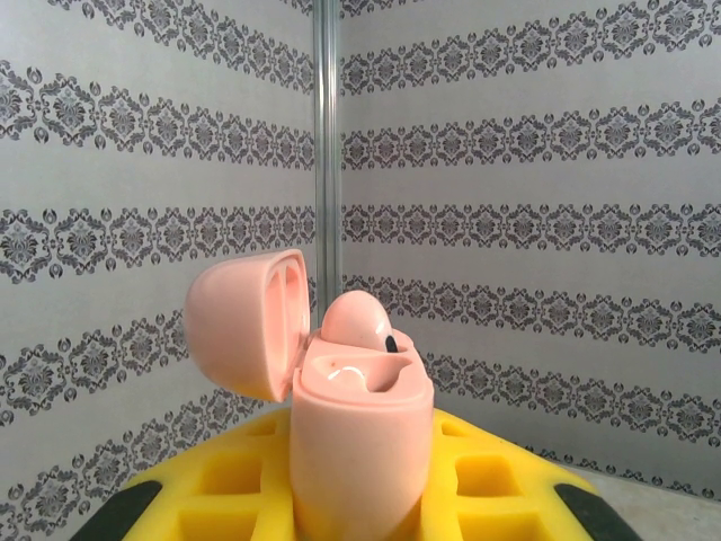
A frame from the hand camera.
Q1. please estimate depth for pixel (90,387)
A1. approximately 0.49 m

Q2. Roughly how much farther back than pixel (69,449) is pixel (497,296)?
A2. approximately 0.26 m

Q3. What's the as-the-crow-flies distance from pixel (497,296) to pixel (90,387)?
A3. approximately 0.59 m

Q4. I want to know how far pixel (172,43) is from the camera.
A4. approximately 0.56 m

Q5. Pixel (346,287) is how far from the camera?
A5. approximately 0.87 m

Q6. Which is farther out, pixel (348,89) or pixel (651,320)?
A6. pixel (348,89)

